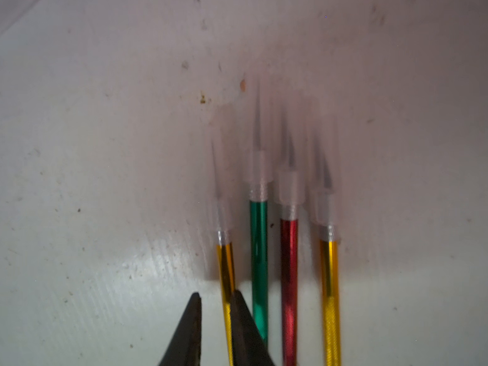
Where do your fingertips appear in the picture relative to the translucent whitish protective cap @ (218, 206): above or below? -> below
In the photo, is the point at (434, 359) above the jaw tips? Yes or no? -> no
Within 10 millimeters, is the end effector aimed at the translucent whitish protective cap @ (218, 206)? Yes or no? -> no
